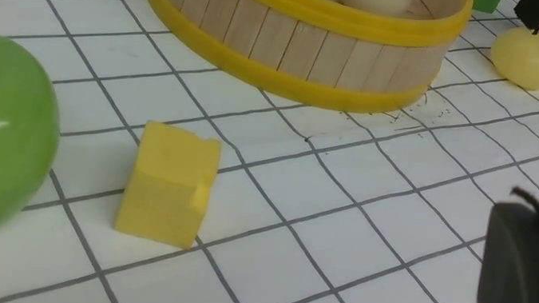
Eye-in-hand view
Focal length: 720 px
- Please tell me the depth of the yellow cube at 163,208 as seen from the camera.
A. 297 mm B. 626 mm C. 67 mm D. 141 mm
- A. 297 mm
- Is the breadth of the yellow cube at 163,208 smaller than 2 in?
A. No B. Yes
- B. Yes
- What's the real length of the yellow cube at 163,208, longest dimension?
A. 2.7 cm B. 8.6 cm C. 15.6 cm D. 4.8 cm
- D. 4.8 cm
